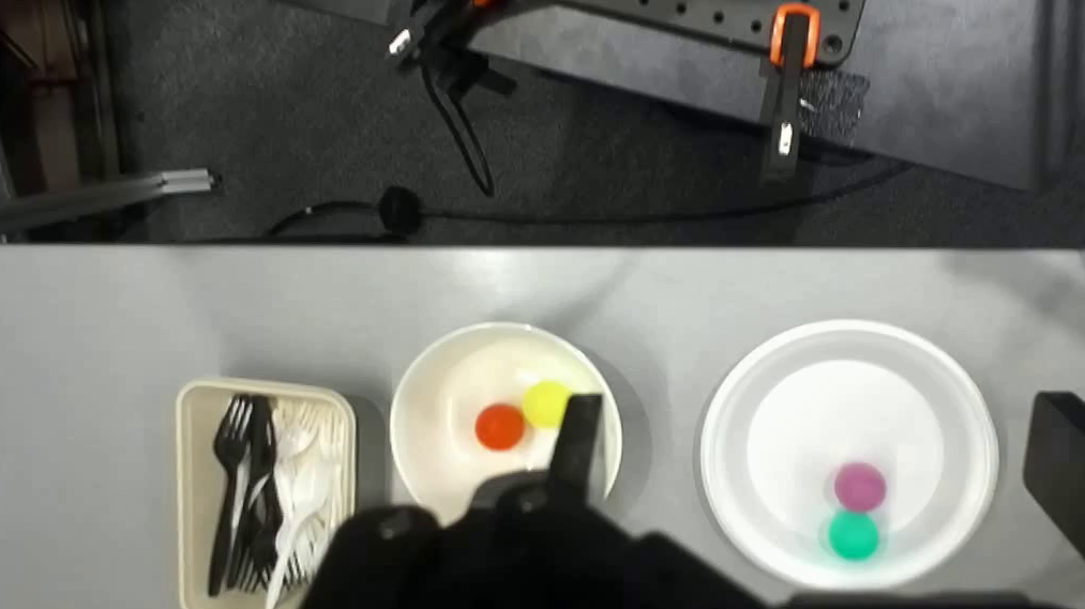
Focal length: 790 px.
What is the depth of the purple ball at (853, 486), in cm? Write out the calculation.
True size ≈ 3.9 cm
Opposite edges: (833, 486), (886, 486)
Apparent size = 886 - 833 = 53 px
Depth = focal length * true size / apparent size = 790 * 3.9 / 53 = 58.1 cm
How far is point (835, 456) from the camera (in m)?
0.64
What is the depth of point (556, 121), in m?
1.45
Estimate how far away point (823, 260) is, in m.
0.61
